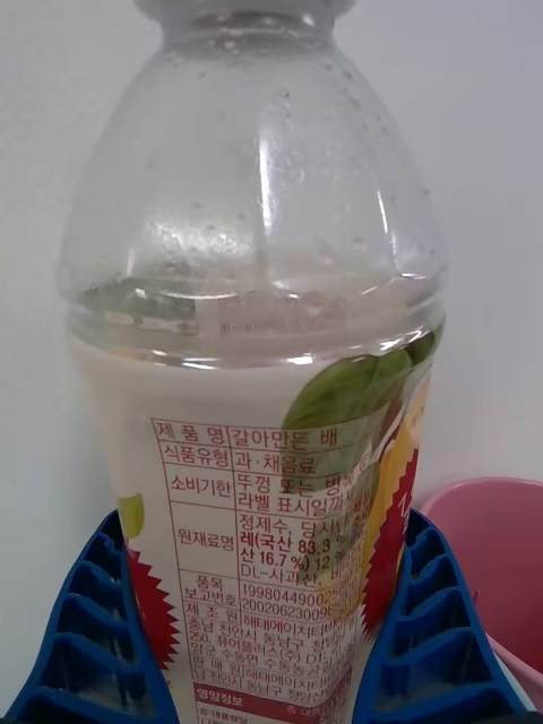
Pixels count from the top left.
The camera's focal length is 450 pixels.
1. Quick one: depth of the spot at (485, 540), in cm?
31.7cm
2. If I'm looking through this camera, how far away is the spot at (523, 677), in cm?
18.9cm
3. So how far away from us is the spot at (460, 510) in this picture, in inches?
12.0in
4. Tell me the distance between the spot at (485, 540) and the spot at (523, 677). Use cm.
13.6cm
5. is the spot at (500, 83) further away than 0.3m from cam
no
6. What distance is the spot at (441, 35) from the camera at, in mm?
205mm
